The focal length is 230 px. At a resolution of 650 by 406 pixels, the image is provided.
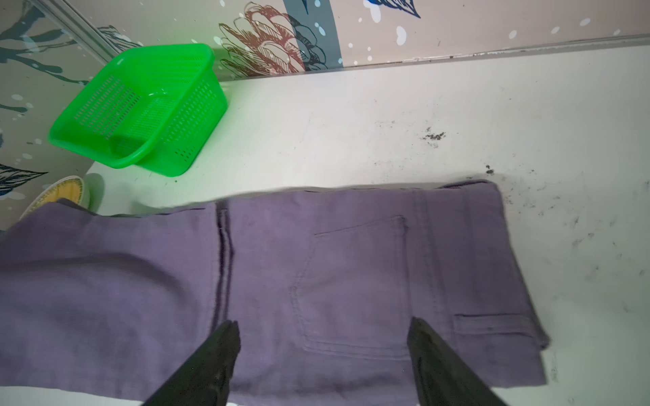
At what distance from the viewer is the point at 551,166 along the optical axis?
0.256 meters

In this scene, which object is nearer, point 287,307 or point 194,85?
point 287,307

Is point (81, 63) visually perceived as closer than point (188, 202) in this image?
No

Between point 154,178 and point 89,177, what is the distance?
8.92 inches

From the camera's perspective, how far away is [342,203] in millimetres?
289

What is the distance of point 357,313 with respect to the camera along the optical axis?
0.230 meters

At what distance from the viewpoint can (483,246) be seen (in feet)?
0.756

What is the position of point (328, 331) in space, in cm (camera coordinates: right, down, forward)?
(0.6, 12.3, 23.1)

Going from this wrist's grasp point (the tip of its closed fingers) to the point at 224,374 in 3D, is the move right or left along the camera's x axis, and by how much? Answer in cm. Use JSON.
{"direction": "left", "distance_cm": 3.6}

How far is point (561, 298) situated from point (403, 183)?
0.179 metres

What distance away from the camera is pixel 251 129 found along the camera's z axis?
0.439 metres

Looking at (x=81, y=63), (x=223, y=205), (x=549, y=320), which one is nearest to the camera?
(x=549, y=320)

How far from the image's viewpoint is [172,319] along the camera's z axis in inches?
10.85

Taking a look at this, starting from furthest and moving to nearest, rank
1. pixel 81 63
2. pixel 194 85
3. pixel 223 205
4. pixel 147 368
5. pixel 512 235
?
pixel 81 63, pixel 194 85, pixel 223 205, pixel 147 368, pixel 512 235

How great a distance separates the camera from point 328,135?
375mm

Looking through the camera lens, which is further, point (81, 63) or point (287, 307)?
point (81, 63)

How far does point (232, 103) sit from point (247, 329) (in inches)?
16.63

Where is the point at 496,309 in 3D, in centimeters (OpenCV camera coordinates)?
(15.8, 9.2, 20.7)

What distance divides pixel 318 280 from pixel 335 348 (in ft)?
0.206

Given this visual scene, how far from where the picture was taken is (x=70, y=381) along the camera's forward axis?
0.253 metres

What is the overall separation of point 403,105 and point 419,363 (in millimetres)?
345

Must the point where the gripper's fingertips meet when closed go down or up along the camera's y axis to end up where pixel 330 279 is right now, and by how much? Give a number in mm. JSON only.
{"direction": "down", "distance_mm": 29}

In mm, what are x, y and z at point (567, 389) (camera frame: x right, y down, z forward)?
(198, 142, 184)

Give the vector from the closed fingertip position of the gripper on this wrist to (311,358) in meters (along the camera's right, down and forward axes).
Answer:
(-0.012, 0.097, 0.135)

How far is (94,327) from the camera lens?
0.891 ft

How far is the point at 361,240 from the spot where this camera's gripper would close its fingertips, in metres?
0.169

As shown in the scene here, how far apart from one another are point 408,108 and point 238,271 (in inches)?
12.92
